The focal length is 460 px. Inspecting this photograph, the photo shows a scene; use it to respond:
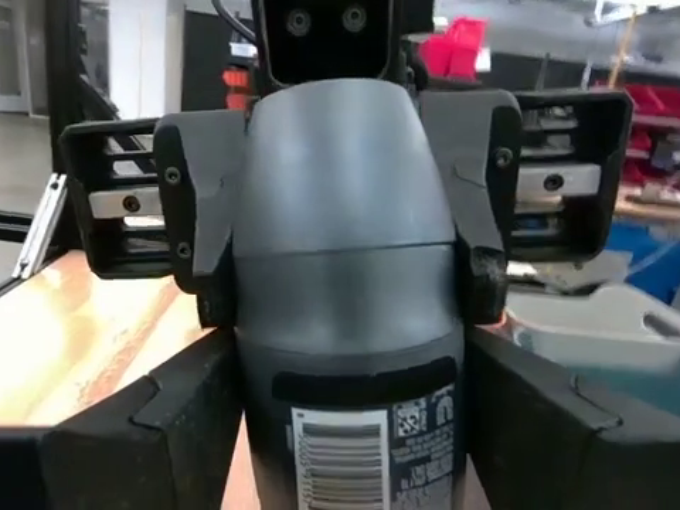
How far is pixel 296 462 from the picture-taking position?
0.257 feet

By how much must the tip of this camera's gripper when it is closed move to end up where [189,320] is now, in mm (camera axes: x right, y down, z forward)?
(-166, 53, 379)

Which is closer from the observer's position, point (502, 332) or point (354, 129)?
point (354, 129)

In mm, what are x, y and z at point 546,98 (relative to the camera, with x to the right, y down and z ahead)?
(64, -49, 150)

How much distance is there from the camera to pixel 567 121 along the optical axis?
0.16m

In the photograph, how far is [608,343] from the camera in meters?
0.42

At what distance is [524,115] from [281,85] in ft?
0.28

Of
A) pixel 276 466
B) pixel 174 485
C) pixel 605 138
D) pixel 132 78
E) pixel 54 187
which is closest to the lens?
pixel 174 485

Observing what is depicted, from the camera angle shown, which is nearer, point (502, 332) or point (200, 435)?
point (200, 435)

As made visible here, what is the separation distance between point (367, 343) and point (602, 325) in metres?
0.55

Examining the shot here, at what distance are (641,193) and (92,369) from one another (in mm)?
2691

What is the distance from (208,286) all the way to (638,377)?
46.8 cm

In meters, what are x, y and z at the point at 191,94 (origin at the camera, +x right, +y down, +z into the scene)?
(-1.269, -1.374, 3.805)

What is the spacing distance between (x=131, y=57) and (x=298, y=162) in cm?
487.2

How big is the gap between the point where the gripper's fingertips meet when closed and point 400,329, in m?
0.03

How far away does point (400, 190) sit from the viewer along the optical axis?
0.271ft

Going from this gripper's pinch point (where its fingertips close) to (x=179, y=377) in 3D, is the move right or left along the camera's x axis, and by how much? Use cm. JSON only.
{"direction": "left", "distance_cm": 2.6}

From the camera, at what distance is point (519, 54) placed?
4.37 m

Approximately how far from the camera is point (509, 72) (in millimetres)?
4351

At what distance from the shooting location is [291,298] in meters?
0.08

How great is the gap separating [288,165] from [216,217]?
0.03m

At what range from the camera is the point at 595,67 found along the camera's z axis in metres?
4.32

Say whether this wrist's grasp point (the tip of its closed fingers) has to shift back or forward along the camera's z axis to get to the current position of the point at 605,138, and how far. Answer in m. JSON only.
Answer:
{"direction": "forward", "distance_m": 0.044}

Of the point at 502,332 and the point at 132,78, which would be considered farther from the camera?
the point at 132,78

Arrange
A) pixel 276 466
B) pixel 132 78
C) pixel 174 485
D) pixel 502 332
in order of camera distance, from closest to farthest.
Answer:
pixel 174 485
pixel 276 466
pixel 502 332
pixel 132 78

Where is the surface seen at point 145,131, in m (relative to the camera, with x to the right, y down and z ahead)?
(-0.064, -0.041, 0.145)

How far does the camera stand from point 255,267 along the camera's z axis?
0.270 ft
